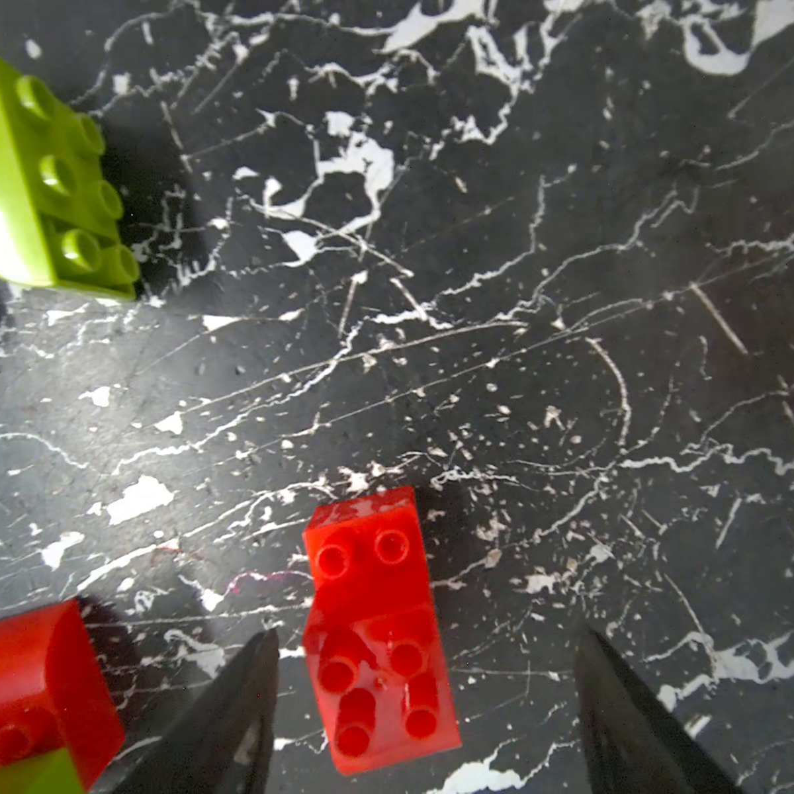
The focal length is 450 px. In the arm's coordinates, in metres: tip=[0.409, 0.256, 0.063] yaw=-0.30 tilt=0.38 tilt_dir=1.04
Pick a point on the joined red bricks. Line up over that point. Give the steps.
Joined red bricks: pixel (379, 632)
Going straight down, the gripper lands at: (426, 619)
Gap right in the picture ≈ -0.011 m
Gap up in the picture ≈ -0.002 m
Picture right, in the arm's axes = (cos(yaw), sin(yaw)) = (cos(-0.30), sin(-0.30)) = (0.955, -0.296)
Picture up, in the arm's axes = (-sin(yaw), cos(yaw)) = (0.296, 0.955)
Move = gap right × picture right + gap up × picture up = -0.011 × (0.955, -0.296) + (-0.002) × (0.296, 0.955) = (-0.011, 0.001) m
Goal = tip + move = (0.409, 0.256) + (-0.011, 0.001) = (0.398, 0.257) m
Length of the move = √((-0.011)² + 0.001²) = 0.011 m
Already lined up (within 0.02 m)? 0.011 < 0.02, so yes
